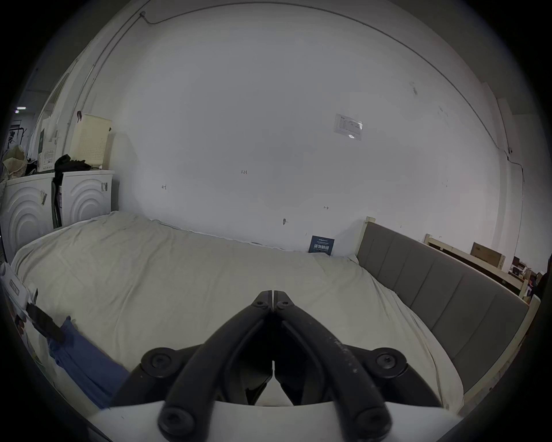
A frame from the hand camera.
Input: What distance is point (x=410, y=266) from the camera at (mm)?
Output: Roughly 557 mm.
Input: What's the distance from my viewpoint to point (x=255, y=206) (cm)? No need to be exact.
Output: I'd say 112 cm.
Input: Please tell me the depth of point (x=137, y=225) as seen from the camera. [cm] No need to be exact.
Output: Maybe 84 cm.
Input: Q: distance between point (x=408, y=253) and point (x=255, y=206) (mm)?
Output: 962 mm
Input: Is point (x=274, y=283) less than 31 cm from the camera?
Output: No.
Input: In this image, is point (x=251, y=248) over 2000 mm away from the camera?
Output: No.
